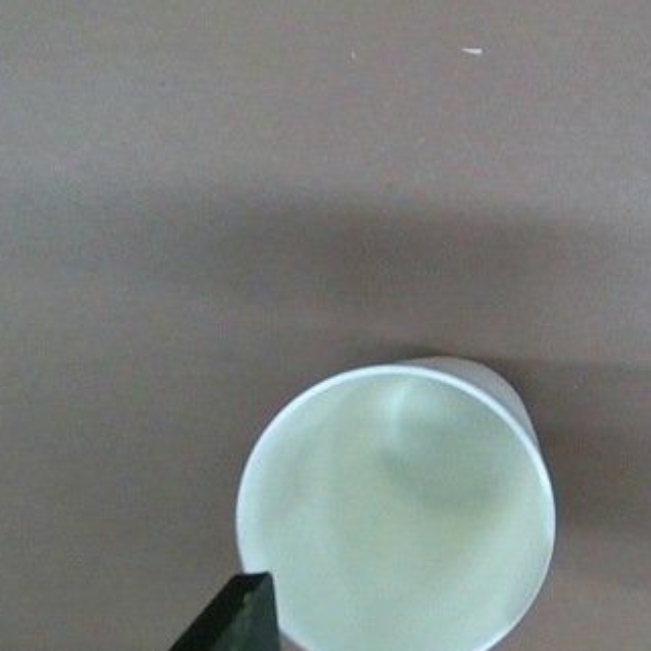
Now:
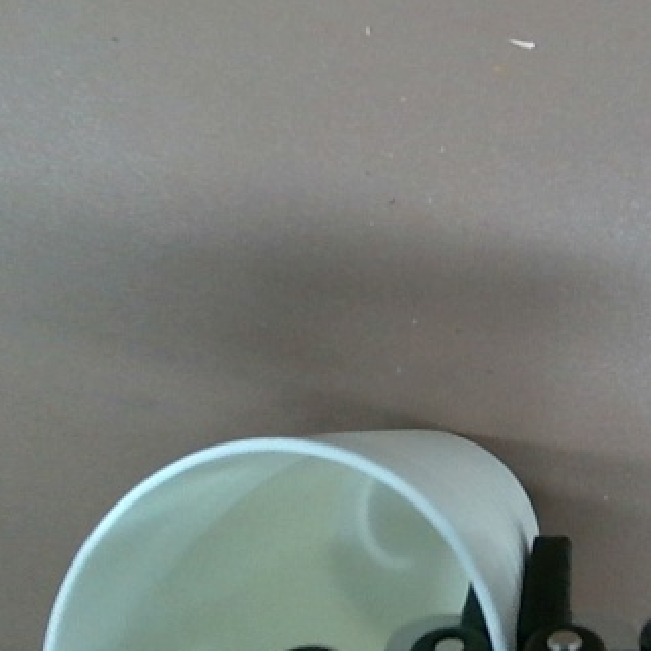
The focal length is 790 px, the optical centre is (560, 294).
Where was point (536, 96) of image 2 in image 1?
[487, 90]
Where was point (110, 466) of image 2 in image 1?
[207, 405]
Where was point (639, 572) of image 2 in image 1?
[606, 438]
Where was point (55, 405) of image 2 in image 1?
[160, 365]
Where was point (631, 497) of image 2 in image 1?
[594, 384]
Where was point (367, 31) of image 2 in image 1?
[352, 55]
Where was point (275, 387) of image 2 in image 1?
[320, 333]
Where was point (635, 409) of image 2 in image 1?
[590, 319]
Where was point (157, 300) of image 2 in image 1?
[223, 278]
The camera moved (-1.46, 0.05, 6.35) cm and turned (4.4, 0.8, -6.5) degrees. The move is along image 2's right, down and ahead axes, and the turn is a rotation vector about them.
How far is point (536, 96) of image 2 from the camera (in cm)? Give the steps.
In image 1: (487, 90)
Lens distortion: small
Corrected for the turn = (487, 90) rotated by (-4.4, -0.8, 6.5) degrees = (497, 146)
Parallax in y = 146 - 96 = 50 px
Pixels from centre = 146 - 294 = -148 px
Depth = (focal length * move down - pixels from centre * move ahead) / parallax = (790 * 0.05 - (-148) * 6.35) / 50 = (39.5 - (-939.8)) / 50 = 979.3 / 50 = 19.6 cm
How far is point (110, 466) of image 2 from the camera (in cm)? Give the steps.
In image 1: (207, 405)
Lens distortion: small
Corrected for the turn = (207, 405) rotated by (-4.4, -0.8, 6.5) degrees = (175, 426)
Parallax in x = 175 - 110 = 65 px
Pixels from centre = 175 - 560 = -385 px
Depth = (focal length * move right - pixels from centre * move ahead) / parallax = (790 * (-1.46) - (-385) * 6.35) / 65 = (-1153.4 - (-2444.75)) / 65 = 1291.35 / 65 = 19.9 cm
